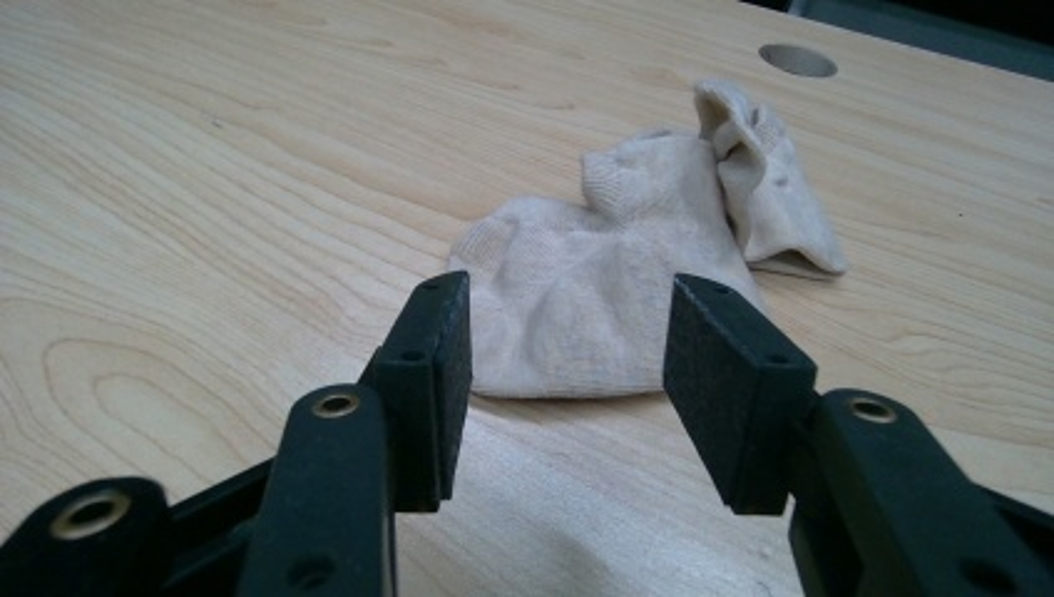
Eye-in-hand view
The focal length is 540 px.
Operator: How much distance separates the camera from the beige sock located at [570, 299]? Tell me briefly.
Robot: The estimated depth of the beige sock located at [570, 299] from the camera is 16.3 cm.
